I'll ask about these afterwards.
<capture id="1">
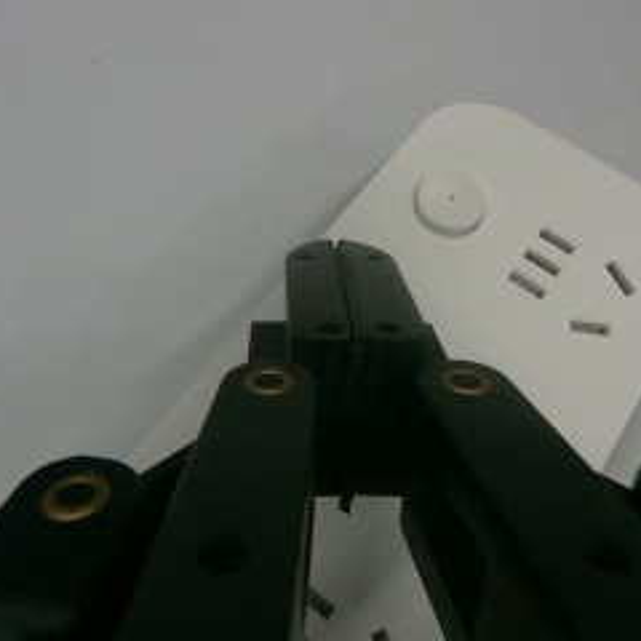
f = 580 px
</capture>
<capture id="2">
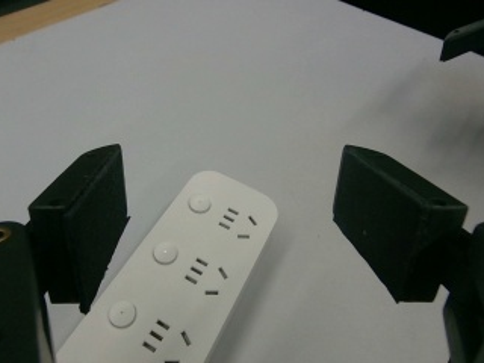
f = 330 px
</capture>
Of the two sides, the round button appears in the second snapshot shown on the left.
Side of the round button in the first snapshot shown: right.
